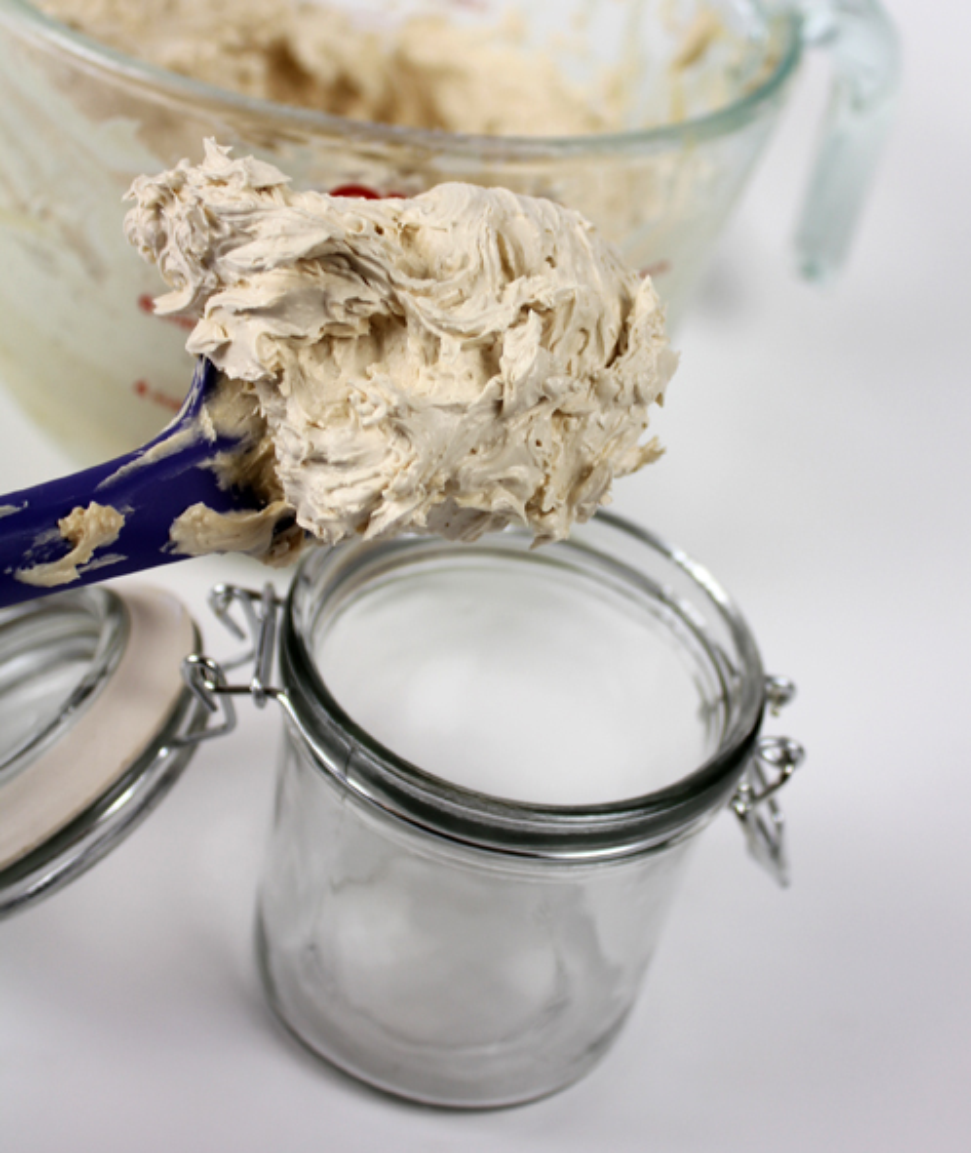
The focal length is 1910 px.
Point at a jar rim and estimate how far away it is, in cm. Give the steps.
Location: (502, 812)
Edge pixels: (295, 718), (751, 750)
Apparent size = sqrt((751 - 295)**2 + (750 - 718)**2) = 457 px
Physical size ~ 8.7 cm
Depth = focal length * physical size / apparent size = 1910 * 8.7 / 457 = 36.4 cm
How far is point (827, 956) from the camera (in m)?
0.454
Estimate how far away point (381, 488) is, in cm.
33.2
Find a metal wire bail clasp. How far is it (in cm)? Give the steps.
Location: (765, 789)
Edge pixels: (763, 867), (776, 677)
Apparent size = sqrt((776 - 763)**2 + (867 - 677)**2) = 190 px
Physical size ~ 4.1 cm
Depth = focal length * physical size / apparent size = 1910 * 4.1 / 190 = 41.2 cm
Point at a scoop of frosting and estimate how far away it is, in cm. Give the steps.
Location: (414, 346)
Edge pixels: (125, 229), (656, 443)
Apparent size = sqrt((656 - 125)**2 + (443 - 229)**2) = 573 px
Physical size ~ 10.2 cm
Depth = focal length * physical size / apparent size = 1910 * 10.2 / 573 = 34.0 cm
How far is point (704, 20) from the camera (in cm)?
57.9
